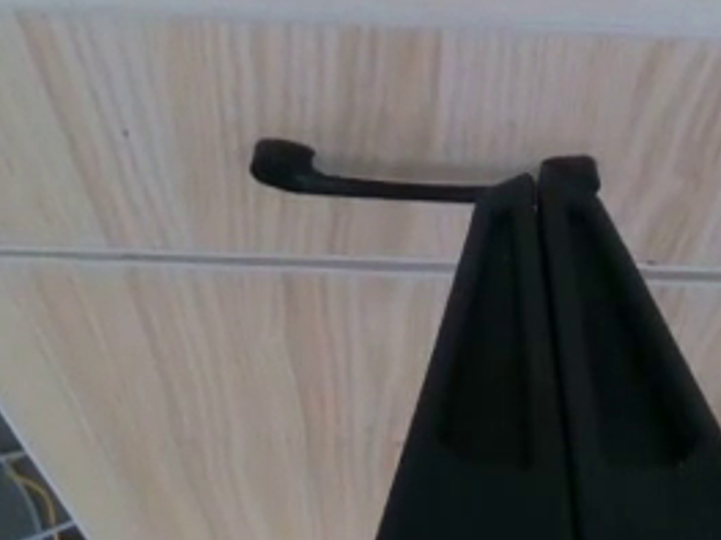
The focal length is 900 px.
Measure pixel column 291, row 234 to the black drawer handle at column 387, row 190, straight line. I need it in mm. Answer in a sentence. Pixel column 291, row 234 and the black drawer handle at column 387, row 190 sit about 61 mm from each other.
distance from camera to the black drawer handle at column 387, row 190? I need it in mm. Answer in a sentence. The black drawer handle at column 387, row 190 has a depth from the camera of 324 mm.
hey which is further back, pixel column 45, row 456 or pixel column 368, row 341
Answer in a sentence. Ranking pixel column 45, row 456 and pixel column 368, row 341 by depth, the farther comes out as pixel column 45, row 456.
